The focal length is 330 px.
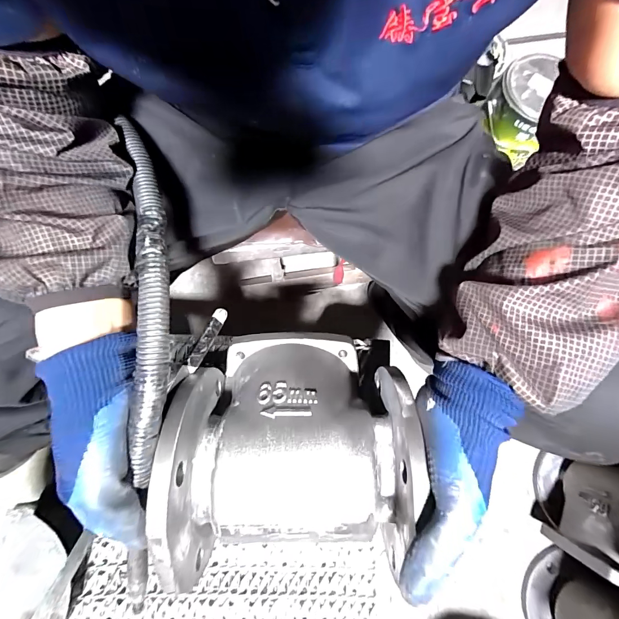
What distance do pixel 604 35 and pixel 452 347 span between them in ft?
0.580

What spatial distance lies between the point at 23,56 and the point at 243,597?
0.546 meters

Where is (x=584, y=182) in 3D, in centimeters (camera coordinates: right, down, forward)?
(16.5, -7.6, 19.3)

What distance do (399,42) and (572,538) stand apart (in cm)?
68.4

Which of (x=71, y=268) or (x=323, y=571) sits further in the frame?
(x=323, y=571)

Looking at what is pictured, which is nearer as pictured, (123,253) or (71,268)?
(71,268)

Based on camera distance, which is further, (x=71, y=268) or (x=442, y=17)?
(x=71, y=268)

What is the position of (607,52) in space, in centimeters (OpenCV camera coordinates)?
(14.4, -12.4, 15.3)

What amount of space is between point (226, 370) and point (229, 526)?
15.4 centimetres

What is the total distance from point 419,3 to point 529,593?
82.8 centimetres

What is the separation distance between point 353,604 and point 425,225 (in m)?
0.447

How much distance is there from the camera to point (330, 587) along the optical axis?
412mm

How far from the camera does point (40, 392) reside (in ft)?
1.093

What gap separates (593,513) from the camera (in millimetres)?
505

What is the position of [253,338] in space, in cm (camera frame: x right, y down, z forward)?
(-6.1, 3.1, 36.7)

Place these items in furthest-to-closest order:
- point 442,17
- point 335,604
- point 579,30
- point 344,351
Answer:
point 335,604 > point 344,351 > point 579,30 > point 442,17

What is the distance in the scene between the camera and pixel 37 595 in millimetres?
366

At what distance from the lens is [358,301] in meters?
0.686

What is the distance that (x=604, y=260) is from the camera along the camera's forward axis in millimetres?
192

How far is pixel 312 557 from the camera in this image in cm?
41.7

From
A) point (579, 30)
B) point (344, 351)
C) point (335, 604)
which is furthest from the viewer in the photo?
point (335, 604)

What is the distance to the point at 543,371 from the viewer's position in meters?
0.199

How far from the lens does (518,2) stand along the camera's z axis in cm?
14.9
